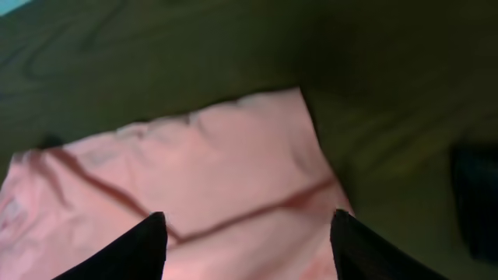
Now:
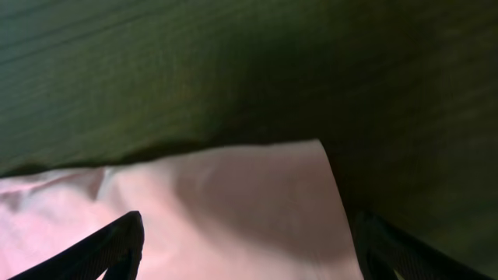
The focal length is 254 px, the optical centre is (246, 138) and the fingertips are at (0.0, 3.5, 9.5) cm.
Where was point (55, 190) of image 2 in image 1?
[163, 125]
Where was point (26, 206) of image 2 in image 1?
[147, 135]
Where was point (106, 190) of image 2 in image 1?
[194, 121]
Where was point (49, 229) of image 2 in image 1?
[161, 147]
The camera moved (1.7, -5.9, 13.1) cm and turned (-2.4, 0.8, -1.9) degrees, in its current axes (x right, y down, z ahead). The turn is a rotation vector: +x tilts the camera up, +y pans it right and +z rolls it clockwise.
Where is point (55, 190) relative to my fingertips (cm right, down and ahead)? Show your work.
In image 1: (163, 125)
Lens distortion: small
With the camera's turn undone = (163, 125) rotated by (2.4, -0.8, 1.9) degrees = (159, 111)
Disparity in x = 159 - 55 = 104 px
Pixels from centre = 159 - 246 = -87 px
Depth = (focal length * move right - pixels from centre * move ahead) / disparity = (254 * 1.7 - (-87) * 13.1) / 104 = (431.8 - (-1139.7)) / 104 = 1571.5 / 104 = 15.1 cm
Right of the camera = (x - centre x) * depth / focal length = (55 - 246) * 15.1 / 254 = -11.4 cm
Down from the camera = (y - centre y) * depth / focal length = (190 - 138) * 15.1 / 254 = 3.1 cm
From the fingertips = (right, down, depth) - fingertips = (-11.4, 3.1, 15.1) - (0.0, 3.5, 9.5) = (-11.4, -0.4, 5.6) cm
Is that point where the fingertips would close? no
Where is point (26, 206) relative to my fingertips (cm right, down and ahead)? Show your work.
In image 1: (147, 135)
Lens distortion: small
With the camera's turn undone = (147, 135) rotated by (2.4, -0.8, 1.9) degrees = (143, 121)
Disparity in x = 143 - 26 = 117 px
Pixels from centre = 143 - 246 = -103 px
Depth = (focal length * move right - pixels from centre * move ahead) / disparity = (254 * 1.7 - (-103) * 13.1) / 117 = (431.8 - (-1349.3)) / 117 = 1781.1 / 117 = 15.2 cm
Right of the camera ~ -13.4 cm
Down from the camera ~ 4.1 cm
From the fingertips = (right, down, depth) - fingertips = (-13.4, 4.1, 15.2) - (0.0, 3.5, 9.5) = (-13.4, 0.6, 5.7) cm
Is that point where the fingertips would close? no
